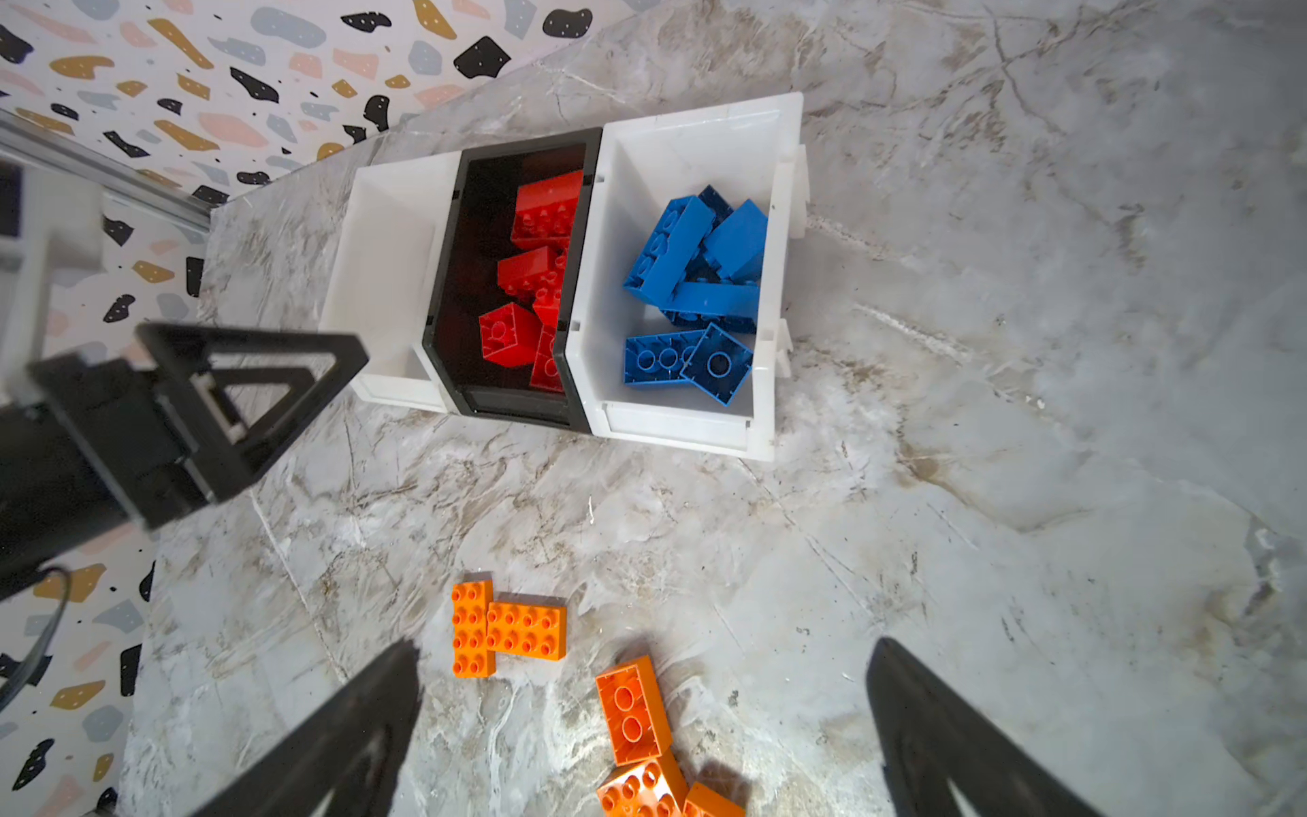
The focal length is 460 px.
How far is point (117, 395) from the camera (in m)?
0.168
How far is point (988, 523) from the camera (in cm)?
24.2
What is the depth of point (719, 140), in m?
0.269
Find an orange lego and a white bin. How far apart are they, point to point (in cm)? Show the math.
Orange lego: pixel (628, 687), depth ≈ 28.3 cm
White bin: pixel (732, 148), depth ≈ 27.3 cm
Offset in the image plane ≈ 31.3 cm
Depth offset = 28.3 − 27.3 = 1.0 cm
Distance = √(offset in the image plane² + depth offset²) = √(31.3² + 1.0²) = 31.3 cm
